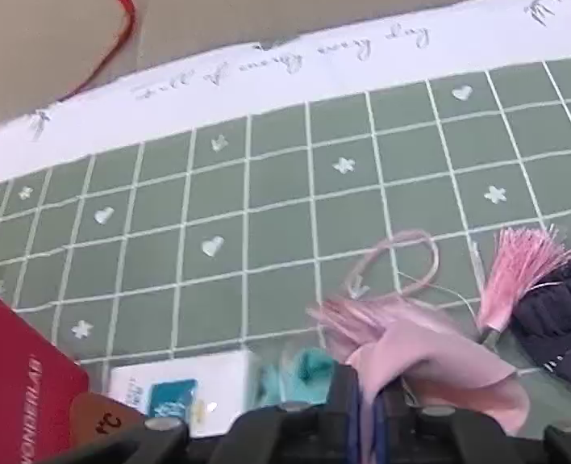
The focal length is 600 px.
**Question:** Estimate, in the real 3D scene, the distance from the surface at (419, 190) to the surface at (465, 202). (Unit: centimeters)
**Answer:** 3 cm.

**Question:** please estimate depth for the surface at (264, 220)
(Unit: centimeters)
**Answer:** 40 cm.

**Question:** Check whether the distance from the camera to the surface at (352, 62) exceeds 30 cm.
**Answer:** Yep.

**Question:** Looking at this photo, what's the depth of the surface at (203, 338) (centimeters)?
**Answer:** 36 cm.

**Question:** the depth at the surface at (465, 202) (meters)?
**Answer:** 0.37 m.

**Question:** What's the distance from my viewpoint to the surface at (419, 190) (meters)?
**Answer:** 0.38 m.

